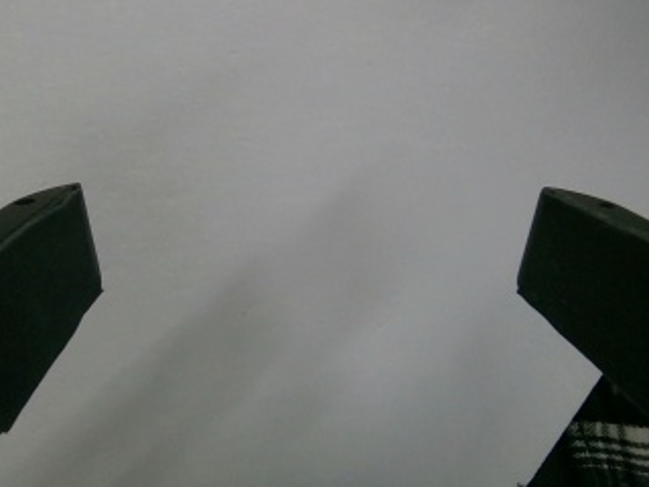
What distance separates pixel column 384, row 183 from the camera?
about 17.4 cm
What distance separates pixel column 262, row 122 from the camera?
about 17.3 cm
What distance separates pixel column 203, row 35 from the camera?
about 18.4 cm
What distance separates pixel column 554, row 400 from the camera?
about 15.5 cm
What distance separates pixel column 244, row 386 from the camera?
about 13.6 cm
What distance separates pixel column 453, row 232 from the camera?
about 17.2 cm
